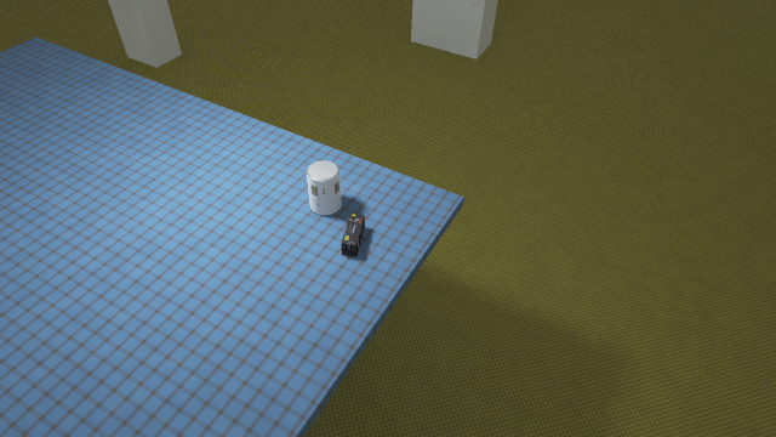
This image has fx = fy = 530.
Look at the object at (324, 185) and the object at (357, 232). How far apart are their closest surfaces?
2 in.
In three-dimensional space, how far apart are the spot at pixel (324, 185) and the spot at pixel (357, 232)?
5 in.
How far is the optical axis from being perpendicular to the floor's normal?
44°.
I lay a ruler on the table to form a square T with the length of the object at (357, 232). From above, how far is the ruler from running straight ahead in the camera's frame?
81°.
